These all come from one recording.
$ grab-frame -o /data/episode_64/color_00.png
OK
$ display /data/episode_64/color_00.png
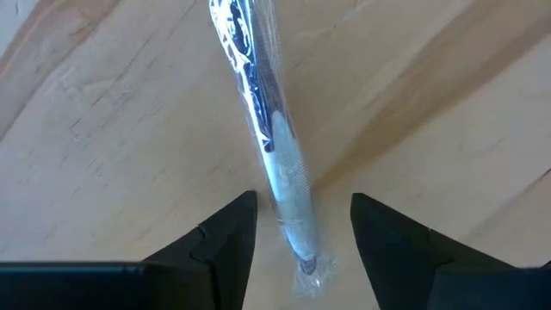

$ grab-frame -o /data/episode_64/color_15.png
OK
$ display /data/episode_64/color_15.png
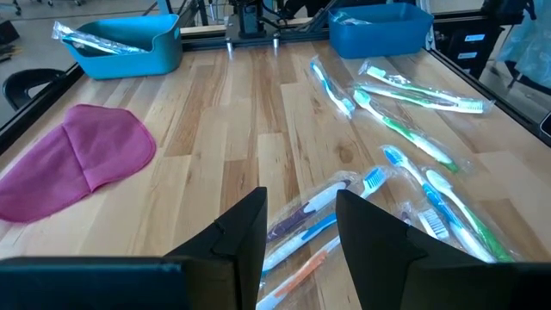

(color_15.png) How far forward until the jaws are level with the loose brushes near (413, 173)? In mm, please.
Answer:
190 millimetres
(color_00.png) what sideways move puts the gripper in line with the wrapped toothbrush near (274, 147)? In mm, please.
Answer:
left 11 millimetres
